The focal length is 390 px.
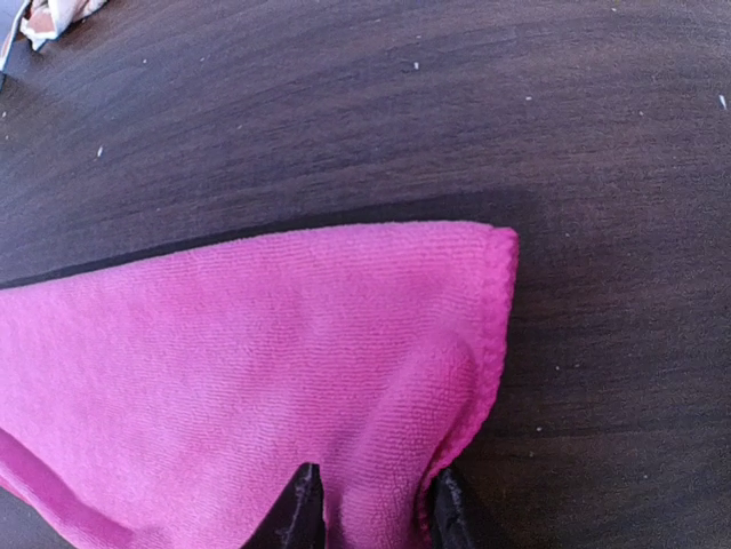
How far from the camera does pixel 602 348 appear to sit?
0.087 meters

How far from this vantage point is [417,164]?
109mm

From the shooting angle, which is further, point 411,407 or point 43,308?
point 43,308

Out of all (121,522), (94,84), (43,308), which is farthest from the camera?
(94,84)

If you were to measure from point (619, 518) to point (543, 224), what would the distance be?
87 millimetres

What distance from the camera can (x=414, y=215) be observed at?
0.350 feet

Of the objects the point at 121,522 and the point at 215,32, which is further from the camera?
the point at 215,32

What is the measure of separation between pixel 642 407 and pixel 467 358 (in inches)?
2.10

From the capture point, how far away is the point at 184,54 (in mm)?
150

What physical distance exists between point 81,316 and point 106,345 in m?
0.021

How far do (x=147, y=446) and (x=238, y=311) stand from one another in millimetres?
67

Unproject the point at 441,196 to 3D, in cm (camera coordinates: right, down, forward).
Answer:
(2.0, -2.1, 10.5)

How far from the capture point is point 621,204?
0.090 m

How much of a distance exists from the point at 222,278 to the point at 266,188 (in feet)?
0.109

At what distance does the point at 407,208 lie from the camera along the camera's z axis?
0.353 ft

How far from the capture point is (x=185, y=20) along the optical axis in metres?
0.156

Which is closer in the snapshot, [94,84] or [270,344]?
[270,344]

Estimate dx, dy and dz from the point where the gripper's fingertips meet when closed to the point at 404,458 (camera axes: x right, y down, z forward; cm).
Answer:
(0.6, -1.4, -1.4)

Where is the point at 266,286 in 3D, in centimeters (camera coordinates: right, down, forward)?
(-2.9, 0.4, 10.6)

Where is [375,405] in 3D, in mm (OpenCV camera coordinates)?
(1, 32, 90)

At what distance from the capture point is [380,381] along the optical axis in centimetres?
9.3

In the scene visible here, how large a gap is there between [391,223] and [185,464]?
0.103 m

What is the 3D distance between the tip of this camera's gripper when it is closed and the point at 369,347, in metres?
0.036

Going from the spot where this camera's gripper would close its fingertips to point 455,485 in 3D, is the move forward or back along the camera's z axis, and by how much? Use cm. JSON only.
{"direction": "back", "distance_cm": 1.7}

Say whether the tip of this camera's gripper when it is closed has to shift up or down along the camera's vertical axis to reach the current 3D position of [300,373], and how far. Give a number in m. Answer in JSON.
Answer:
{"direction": "up", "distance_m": 0.027}

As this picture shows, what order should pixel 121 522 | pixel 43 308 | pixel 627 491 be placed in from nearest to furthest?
pixel 627 491 → pixel 121 522 → pixel 43 308

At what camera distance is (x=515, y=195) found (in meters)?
0.099
